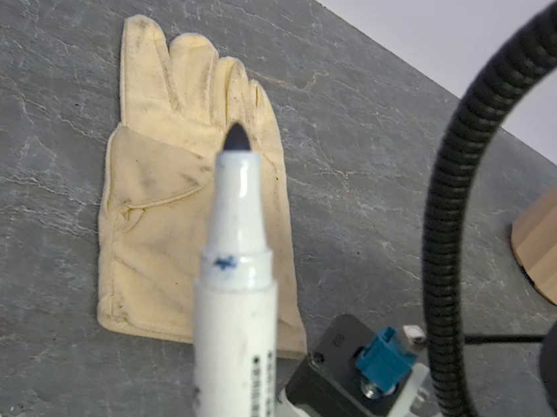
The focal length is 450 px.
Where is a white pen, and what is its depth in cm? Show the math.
Position in the image: (232, 351)
Opposite edges: (194, 394), (274, 396)
Size in pixels = sqrt((274 - 194)^2 + (396 - 394)^2) = 80 px
Actual size ≈ 1.2 cm
Depth = focal length * actual size / size in pixels = 450 * 1.2 / 80 = 6.8 cm
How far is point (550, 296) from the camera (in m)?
0.46
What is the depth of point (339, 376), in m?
0.15
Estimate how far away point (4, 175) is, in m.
0.25
